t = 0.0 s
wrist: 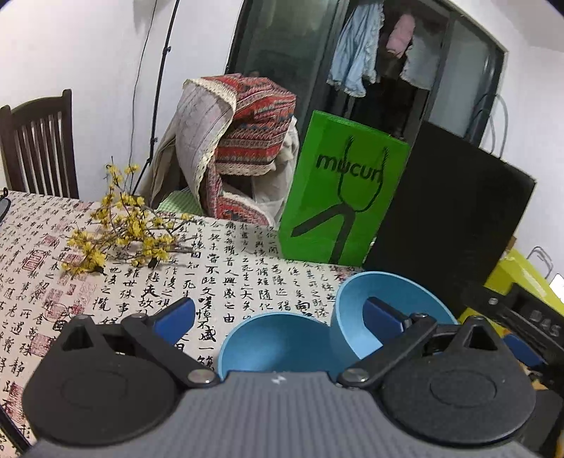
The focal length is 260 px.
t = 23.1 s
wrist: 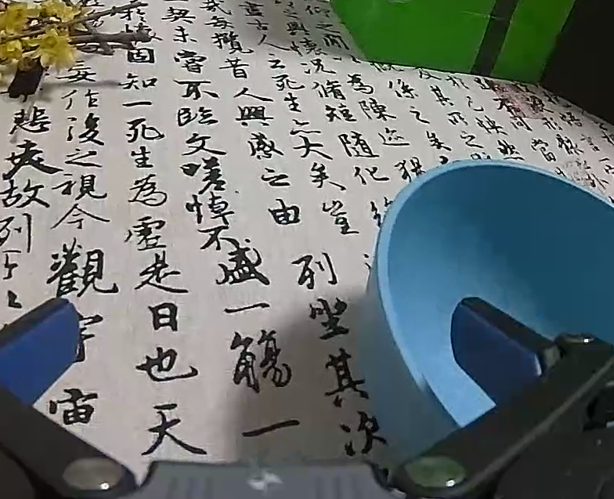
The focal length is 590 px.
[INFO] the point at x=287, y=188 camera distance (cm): 30
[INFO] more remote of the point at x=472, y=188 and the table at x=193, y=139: table at x=193, y=139
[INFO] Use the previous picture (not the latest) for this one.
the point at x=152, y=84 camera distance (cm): 129
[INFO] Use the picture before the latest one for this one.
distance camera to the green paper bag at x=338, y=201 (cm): 46
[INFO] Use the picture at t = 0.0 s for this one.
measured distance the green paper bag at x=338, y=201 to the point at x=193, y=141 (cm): 60
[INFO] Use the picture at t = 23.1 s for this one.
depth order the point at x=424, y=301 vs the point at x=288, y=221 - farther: point at x=288, y=221
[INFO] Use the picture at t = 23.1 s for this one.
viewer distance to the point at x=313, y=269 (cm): 27
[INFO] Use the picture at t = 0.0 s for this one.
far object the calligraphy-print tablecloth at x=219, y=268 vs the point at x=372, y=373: calligraphy-print tablecloth at x=219, y=268
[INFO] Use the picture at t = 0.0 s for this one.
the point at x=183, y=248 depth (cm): 46
